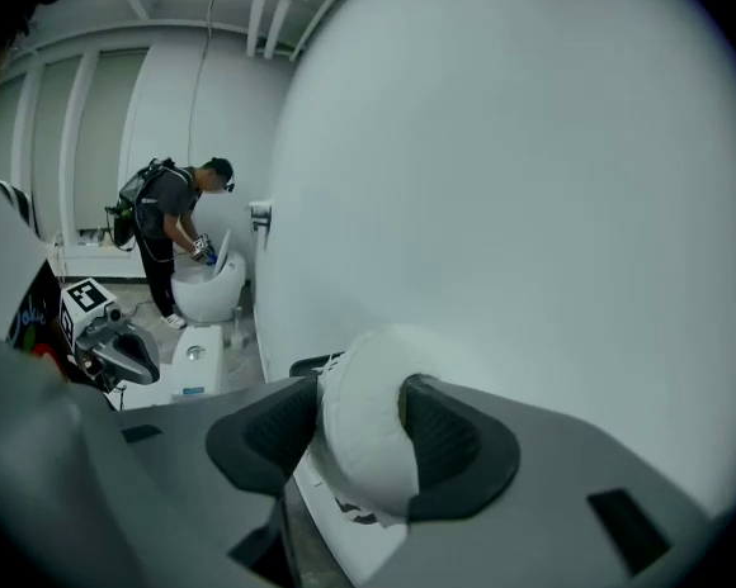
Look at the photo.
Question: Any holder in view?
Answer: yes

